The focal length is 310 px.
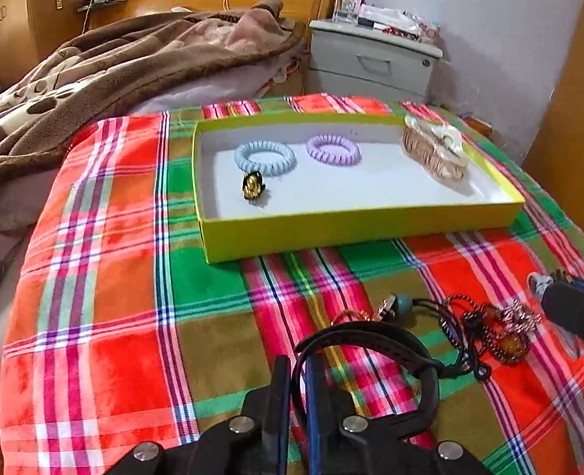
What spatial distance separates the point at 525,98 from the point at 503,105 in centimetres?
12.7

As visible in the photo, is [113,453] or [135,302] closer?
[113,453]

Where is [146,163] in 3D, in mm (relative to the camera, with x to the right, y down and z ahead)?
(-134, -73, 262)

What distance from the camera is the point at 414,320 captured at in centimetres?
16.7

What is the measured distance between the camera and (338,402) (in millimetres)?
82

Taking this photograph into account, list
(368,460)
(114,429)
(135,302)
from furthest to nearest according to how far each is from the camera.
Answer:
1. (135,302)
2. (114,429)
3. (368,460)

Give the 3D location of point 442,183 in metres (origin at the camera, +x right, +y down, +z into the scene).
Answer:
(0.146, -0.057, 0.275)

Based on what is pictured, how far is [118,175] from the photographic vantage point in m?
0.245

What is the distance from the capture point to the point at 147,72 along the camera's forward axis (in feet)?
1.589

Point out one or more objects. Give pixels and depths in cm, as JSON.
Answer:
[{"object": "red-green plaid bedspread", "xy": [110, 289], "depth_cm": 16.2}, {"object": "yellow shallow cardboard tray", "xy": [351, 234], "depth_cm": 19.8}, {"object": "amber pendant", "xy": [513, 345], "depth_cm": 14.9}]

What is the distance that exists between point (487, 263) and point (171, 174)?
27.0cm

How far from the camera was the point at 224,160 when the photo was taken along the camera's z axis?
26.8 cm

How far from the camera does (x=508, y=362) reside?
14.7cm

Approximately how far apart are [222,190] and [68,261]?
12.9cm

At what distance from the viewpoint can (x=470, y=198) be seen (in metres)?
0.268

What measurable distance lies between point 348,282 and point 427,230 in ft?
0.275

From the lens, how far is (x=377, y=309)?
0.168 m
